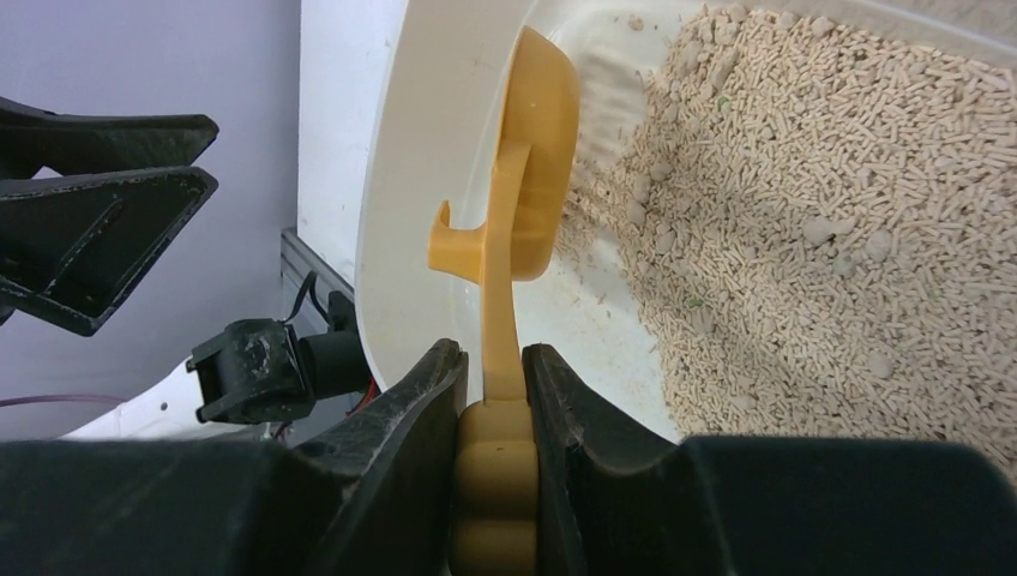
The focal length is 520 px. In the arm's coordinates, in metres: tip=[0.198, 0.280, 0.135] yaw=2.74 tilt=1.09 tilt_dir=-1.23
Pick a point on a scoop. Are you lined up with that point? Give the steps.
Scoop: pixel (528, 180)
Where the gripper would land if it went straight down: (710, 304)
Error right in the picture ≈ -0.031 m
Error up in the picture ≈ 0.050 m
Picture right, in the arm's axes = (cos(yaw), sin(yaw)) = (cos(2.74), sin(2.74)) = (-0.920, 0.391)
Picture up, in the arm's axes = (-sin(yaw), cos(yaw)) = (-0.391, -0.920)
Move = error right × picture right + error up × picture up = -0.031 × (-0.920, 0.391) + 0.050 × (-0.391, -0.920) = (0.009, -0.058) m
New position = tip + move = (0.198, 0.280) + (0.009, -0.058) = (0.207, 0.222) m
Length of the move = √(0.009² + (-0.058)²) = 0.059 m
Lined up (within 0.02 m)? 0.059 ≥ 0.02, so no
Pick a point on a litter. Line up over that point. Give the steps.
Litter: pixel (816, 217)
Where the gripper would land if it went straight down: (710, 304)
Error right in the picture ≈ 0.042 m
Error up in the picture ≈ 0.037 m
Picture right, in the arm's axes = (cos(yaw), sin(yaw)) = (cos(2.74), sin(2.74)) = (-0.920, 0.391)
Picture up, in the arm's axes = (-sin(yaw), cos(yaw)) = (-0.391, -0.920)
Move = error right × picture right + error up × picture up = 0.042 × (-0.920, 0.391) + 0.037 × (-0.391, -0.920) = (-0.053, -0.018) m
New position = tip + move = (0.198, 0.280) + (-0.053, -0.018) = (0.145, 0.262) m
Length of the move = √((-0.053)² + (-0.018)²) = 0.056 m
Lined up already (within 0.02 m)? 0.056 ≥ 0.02, so no
